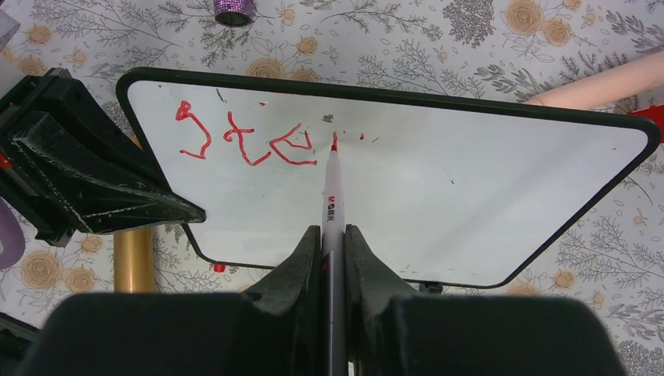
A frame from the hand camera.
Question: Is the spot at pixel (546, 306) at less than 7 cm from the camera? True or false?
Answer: True.

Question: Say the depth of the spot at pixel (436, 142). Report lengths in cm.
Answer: 20 cm.

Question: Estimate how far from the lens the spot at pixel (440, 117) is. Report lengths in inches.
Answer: 7 in.

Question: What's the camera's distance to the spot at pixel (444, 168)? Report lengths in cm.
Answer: 22 cm.

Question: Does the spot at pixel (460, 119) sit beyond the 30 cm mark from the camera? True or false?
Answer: False.

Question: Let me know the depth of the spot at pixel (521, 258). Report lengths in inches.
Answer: 11 in.

